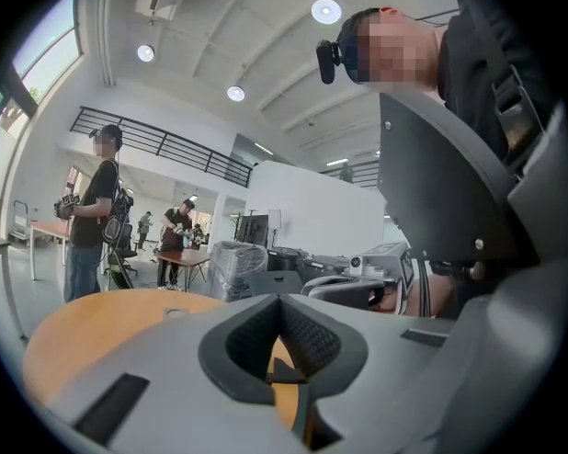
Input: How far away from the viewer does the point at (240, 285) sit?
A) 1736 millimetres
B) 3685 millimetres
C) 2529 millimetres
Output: A
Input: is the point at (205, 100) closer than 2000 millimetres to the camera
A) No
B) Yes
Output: A
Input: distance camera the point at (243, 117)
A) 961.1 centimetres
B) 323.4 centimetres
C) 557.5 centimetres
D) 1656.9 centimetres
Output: C
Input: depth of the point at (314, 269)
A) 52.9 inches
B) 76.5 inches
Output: B
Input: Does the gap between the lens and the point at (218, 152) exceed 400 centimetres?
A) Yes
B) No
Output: A
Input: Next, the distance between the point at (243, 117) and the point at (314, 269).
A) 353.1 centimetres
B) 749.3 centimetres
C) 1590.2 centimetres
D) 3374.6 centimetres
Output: B
